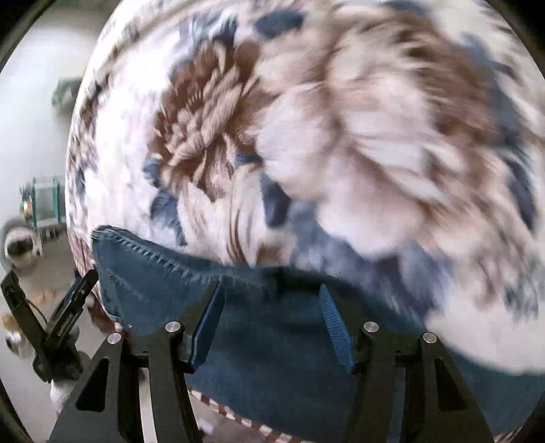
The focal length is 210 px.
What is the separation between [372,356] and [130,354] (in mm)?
85

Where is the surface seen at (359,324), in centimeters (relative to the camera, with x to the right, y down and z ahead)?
(3.4, 3.6, 7.1)

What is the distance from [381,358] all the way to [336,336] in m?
0.026

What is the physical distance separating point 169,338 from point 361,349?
0.070m

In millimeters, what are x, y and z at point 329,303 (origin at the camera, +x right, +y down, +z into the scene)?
(26, 33, 89)

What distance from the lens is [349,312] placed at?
0.078m

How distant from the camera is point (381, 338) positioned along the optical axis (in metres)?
0.060

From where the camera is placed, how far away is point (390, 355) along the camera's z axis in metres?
0.052

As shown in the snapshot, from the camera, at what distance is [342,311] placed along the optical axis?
0.079 meters

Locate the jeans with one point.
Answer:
(272, 357)

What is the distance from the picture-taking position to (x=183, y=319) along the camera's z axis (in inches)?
3.02

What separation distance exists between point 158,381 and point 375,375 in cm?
6.5

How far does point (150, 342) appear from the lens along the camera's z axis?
0.198 ft

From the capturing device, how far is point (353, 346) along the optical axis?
0.061 metres

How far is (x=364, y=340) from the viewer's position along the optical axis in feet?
0.211
